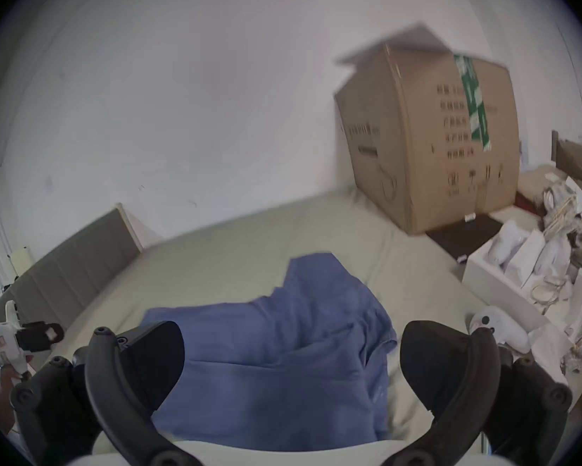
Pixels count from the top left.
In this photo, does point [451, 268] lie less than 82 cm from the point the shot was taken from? Yes
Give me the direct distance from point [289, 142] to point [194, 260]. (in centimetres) Approximately 72.6 cm
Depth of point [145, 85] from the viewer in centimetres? Approximately 76.0 cm
